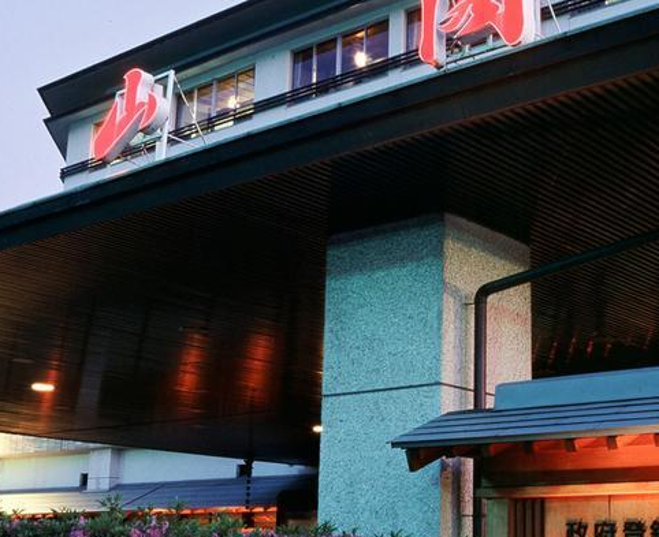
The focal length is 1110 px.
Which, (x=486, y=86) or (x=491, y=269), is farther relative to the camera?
(x=491, y=269)

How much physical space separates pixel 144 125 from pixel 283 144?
413 inches

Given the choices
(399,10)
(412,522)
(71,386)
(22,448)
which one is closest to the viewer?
(412,522)

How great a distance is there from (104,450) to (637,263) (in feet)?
97.9

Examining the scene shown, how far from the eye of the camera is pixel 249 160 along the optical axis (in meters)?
8.09

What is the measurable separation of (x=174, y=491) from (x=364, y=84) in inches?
574

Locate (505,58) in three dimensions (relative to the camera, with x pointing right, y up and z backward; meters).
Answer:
(1.06, 1.27, -6.65)

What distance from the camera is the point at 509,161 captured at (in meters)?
7.72

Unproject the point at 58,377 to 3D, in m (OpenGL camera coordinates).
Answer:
(-4.03, -1.64, -17.18)

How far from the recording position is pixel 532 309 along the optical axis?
1112 centimetres

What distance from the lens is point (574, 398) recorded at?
24.8ft

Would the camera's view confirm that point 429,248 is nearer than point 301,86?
Yes

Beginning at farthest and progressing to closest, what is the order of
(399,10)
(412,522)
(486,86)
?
(399,10), (412,522), (486,86)

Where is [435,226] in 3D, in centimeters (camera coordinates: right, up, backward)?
(85, 34, -883)

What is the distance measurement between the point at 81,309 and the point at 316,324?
2595 mm

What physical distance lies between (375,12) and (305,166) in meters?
17.5

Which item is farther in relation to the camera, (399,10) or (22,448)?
(22,448)

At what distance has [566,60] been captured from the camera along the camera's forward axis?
6406mm

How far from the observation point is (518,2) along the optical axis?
1447 centimetres

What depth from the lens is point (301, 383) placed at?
16.9 meters

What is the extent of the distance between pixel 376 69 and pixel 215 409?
8248 mm

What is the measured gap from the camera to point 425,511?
822cm

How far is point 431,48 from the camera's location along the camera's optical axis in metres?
16.5
